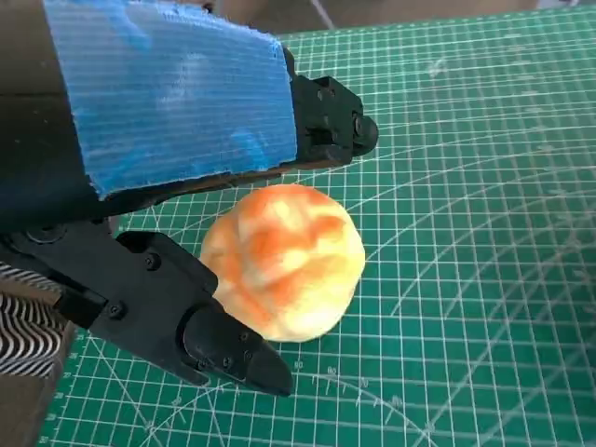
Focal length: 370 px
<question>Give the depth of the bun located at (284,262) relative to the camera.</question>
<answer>14.8 cm</answer>
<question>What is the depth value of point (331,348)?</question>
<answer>17.9 cm</answer>
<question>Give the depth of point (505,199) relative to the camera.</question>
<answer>20.3 cm</answer>
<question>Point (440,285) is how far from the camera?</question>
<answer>18.5 cm</answer>
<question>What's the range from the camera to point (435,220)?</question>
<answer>20.4 cm</answer>
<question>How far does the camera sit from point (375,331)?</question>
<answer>18.0 cm</answer>
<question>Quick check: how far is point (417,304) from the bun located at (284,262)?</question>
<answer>7.8 cm</answer>
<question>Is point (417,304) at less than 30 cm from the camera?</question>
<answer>Yes</answer>
